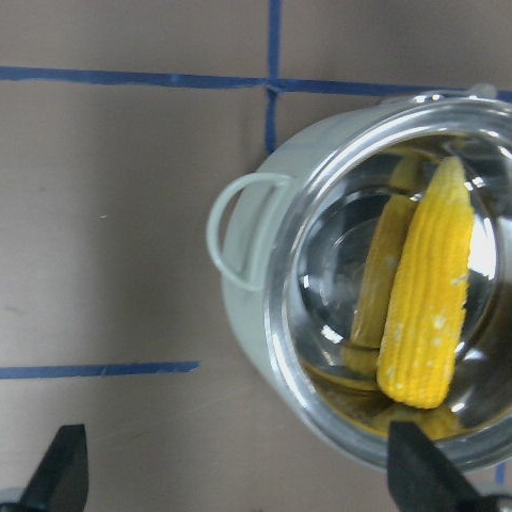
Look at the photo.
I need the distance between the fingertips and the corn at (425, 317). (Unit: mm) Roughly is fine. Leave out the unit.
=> 244
